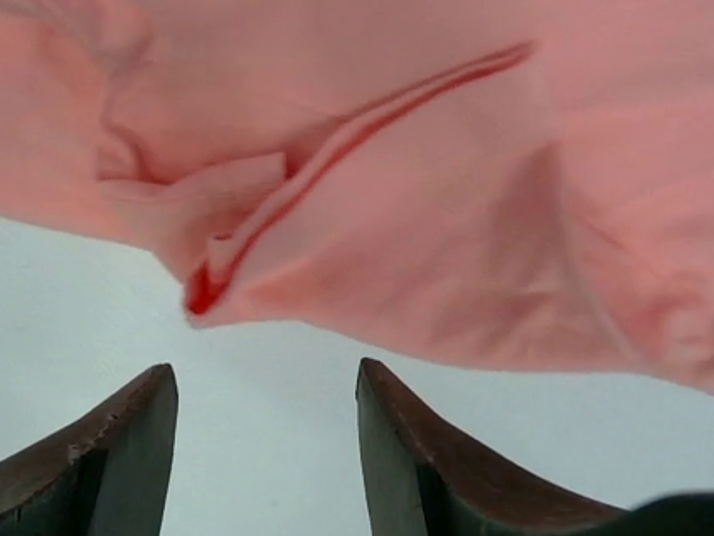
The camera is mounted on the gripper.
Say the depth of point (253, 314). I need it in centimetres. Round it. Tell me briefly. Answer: Along the camera's viewing axis, point (253, 314) is 22 cm out.
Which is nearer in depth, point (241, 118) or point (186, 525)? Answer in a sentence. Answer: Comparing point (241, 118) with point (186, 525), the nearer to the camera is point (241, 118).
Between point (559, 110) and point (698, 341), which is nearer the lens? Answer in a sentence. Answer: Between point (698, 341) and point (559, 110), the one closer to the camera is point (559, 110).
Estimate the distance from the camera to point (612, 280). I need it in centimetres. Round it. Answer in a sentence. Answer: From the look of it, point (612, 280) is 24 cm from the camera.
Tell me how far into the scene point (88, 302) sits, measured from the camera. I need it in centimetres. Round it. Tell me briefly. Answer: Looking through the camera, point (88, 302) is about 23 cm away.
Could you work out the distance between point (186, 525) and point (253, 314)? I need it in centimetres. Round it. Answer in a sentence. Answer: Measured in 3D, the distance from point (186, 525) to point (253, 314) is 15 cm.
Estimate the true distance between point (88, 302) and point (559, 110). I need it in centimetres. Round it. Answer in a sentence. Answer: The actual distance between point (88, 302) and point (559, 110) is close to 17 cm.
